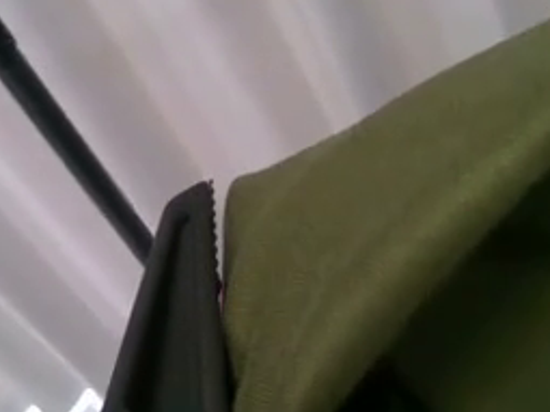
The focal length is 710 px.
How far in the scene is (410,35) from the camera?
112.5cm

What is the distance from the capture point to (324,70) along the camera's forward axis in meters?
1.147

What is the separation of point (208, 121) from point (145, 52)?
6.47 inches

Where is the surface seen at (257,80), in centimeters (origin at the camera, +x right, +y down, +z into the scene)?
(-3.1, -20.3, 115.1)

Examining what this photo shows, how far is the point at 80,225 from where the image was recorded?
4.318 feet

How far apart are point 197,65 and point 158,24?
0.092 m

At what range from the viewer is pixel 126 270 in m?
1.396

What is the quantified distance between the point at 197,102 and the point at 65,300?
0.560 metres

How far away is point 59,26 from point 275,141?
16.09 inches

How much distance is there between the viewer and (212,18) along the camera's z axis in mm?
1076

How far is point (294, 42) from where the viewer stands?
43.87 inches

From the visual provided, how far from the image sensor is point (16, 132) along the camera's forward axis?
1169 millimetres

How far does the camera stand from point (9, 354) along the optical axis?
1522mm

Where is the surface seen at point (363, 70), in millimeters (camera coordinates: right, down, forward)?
(136, -215, 1152)

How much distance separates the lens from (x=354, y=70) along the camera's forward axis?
115.0 cm

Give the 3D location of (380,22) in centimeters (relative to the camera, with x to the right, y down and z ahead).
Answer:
(15.6, -27.8, 110.7)
